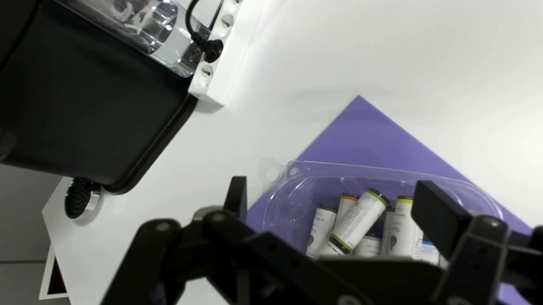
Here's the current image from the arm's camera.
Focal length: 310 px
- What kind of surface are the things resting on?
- A plain white tabletop
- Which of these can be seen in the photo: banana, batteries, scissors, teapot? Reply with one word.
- Batteries
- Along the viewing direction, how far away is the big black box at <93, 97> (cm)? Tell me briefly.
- Measured from the camera, the big black box at <93, 97> is 43.2 cm away.
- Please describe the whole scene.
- A black gripper reaches in from the bottom edge, over a clear plastic container holding several white cylinders with green or orange bands that look like batteries. The container sits over a purple sheet on a white surface. At the upper left there is a large black box-like object beside a white power strip with a black plug in it.
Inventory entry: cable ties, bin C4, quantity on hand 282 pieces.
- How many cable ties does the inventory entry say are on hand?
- The entry lists 282 pieces on hand.
